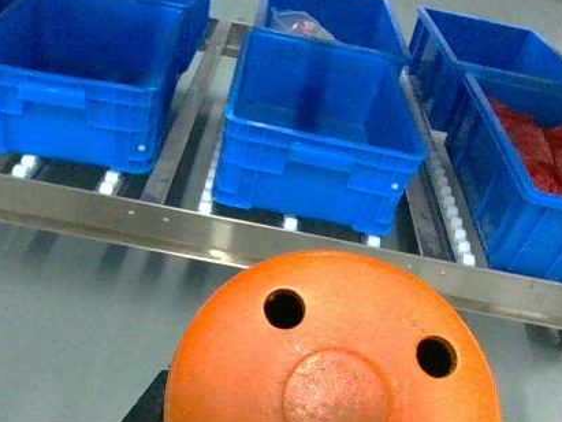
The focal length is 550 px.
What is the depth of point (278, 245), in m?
0.90
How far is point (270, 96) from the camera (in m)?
1.25
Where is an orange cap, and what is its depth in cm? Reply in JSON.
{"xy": [334, 402], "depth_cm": 6.9}
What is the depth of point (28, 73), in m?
0.84
